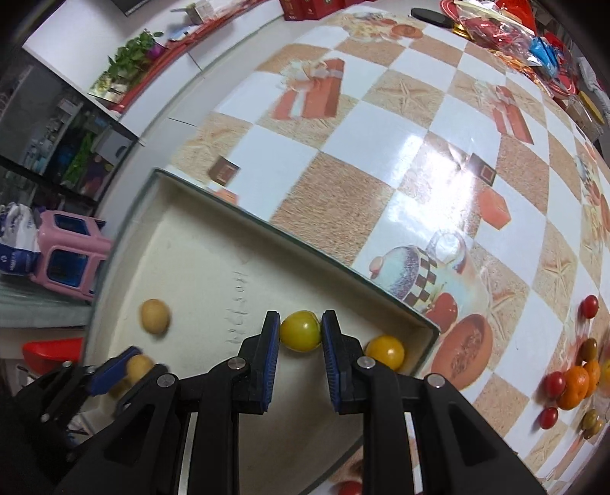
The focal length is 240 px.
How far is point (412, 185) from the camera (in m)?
0.138
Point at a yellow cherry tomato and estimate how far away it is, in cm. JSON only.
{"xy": [386, 349], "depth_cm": 10.6}
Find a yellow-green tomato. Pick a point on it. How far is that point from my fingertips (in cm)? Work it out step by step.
Where the fingertips would meet: at (301, 324), depth ≈ 12.9 cm
Yellow-green tomato: at (299, 330), depth ≈ 11.4 cm
Ahead = object depth − fingertip depth = 11.4 − 12.9 = -1.5 cm
Right of the fingertips ≈ -0.1 cm
Down from the fingertips ≈ -0.1 cm
Total distance = √(ahead² + right² + down²) = √((-1.5)² + (-0.1)² + (-0.1)²) = 1.5 cm
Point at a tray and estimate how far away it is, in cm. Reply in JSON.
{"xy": [189, 249], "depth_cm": 15.6}
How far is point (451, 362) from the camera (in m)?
0.113
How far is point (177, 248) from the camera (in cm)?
15.9
